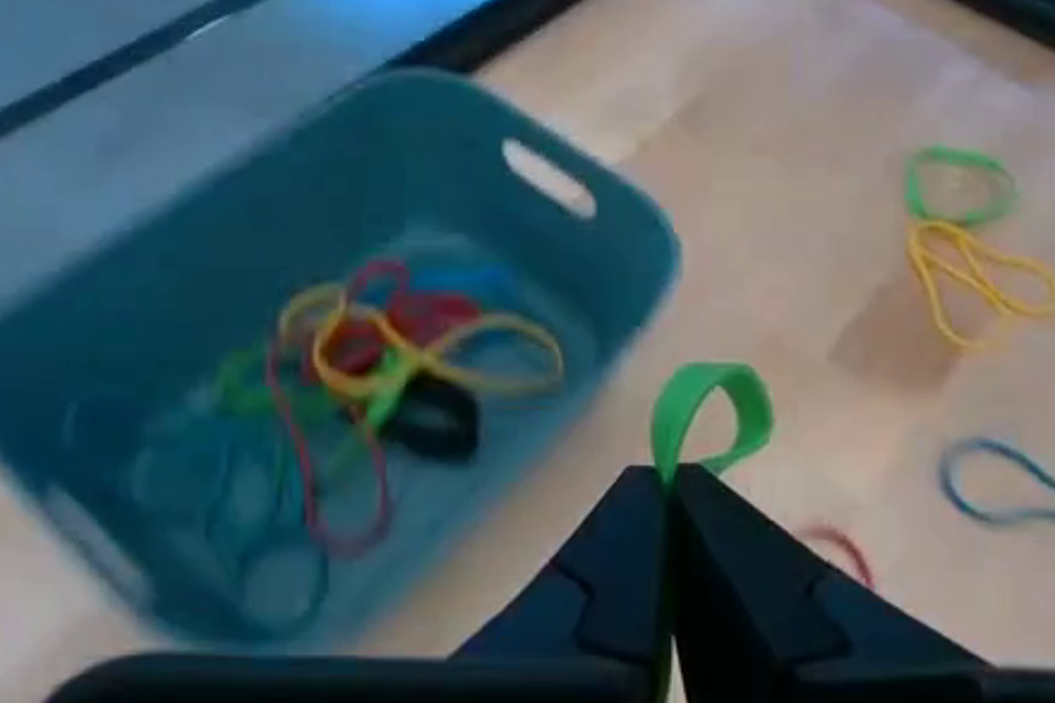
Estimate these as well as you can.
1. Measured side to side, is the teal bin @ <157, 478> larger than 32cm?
no
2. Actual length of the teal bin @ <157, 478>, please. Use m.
roughly 0.207m
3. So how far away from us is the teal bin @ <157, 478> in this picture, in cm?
roughly 28.5cm
